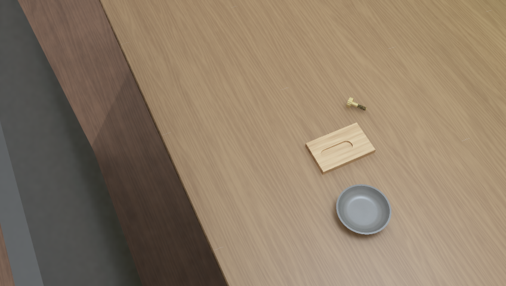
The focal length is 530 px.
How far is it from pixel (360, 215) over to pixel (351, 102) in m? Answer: 0.22 m
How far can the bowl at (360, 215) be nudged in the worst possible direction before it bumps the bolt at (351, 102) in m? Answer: 0.16 m
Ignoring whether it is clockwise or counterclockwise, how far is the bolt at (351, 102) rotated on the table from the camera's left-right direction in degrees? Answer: 28°
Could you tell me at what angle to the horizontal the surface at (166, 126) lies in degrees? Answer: 0°
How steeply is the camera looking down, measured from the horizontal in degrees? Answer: 58°
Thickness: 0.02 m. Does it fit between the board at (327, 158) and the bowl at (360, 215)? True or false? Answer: true
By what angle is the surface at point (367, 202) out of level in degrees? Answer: 1°
